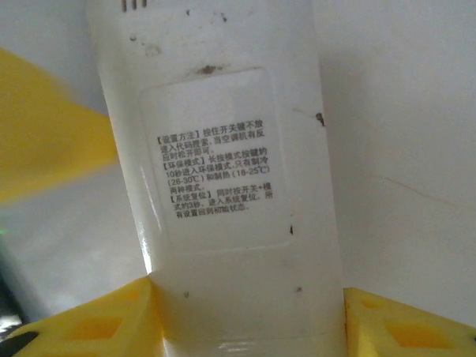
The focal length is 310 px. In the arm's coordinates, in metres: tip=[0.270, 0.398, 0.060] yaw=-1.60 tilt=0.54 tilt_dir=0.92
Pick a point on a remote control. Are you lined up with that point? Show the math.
Remote control: pixel (229, 197)
Going straight down, the gripper lands at: (255, 300)
Gap right in the image ≈ 0.000 m
Gap up in the image ≈ 0.035 m
Image right, in the arm's axes = (cos(yaw), sin(yaw)) = (cos(-1.60), sin(-1.60)) = (-0.029, -1.000)
Image up, in the arm's axes = (-sin(yaw), cos(yaw)) = (1.000, -0.029)
Move = gap right · image right + gap up · image up = 0.000 · (-0.029, -1.000) + 0.035 · (1.000, -0.029) = (0.035, -0.001) m
New position = tip + move = (0.270, 0.398) + (0.035, -0.001) = (0.305, 0.397) m
Length of the move = √(0.035² + (-0.001)²) = 0.035 m
Lined up (within 0.02 m)? 0.035 ≥ 0.02, so no
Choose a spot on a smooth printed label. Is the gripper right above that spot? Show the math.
Smooth printed label: pixel (217, 170)
Going straight down, the gripper lands at: (255, 300)
Gap right in the image ≈ -0.003 m
Gap up in the image ≈ 0.041 m
Image right, in the arm's axes = (cos(yaw), sin(yaw)) = (cos(-1.60), sin(-1.60)) = (-0.029, -1.000)
Image up, in the arm's axes = (-sin(yaw), cos(yaw)) = (1.000, -0.029)
Move = gap right · image right + gap up · image up = -0.003 · (-0.029, -1.000) + 0.041 · (1.000, -0.029) = (0.041, 0.002) m
New position = tip + move = (0.270, 0.398) + (0.041, 0.002) = (0.311, 0.400) m
Length of the move = √(0.041² + 0.002²) = 0.041 m
Lined up (within 0.02 m)? 0.041 ≥ 0.02, so no
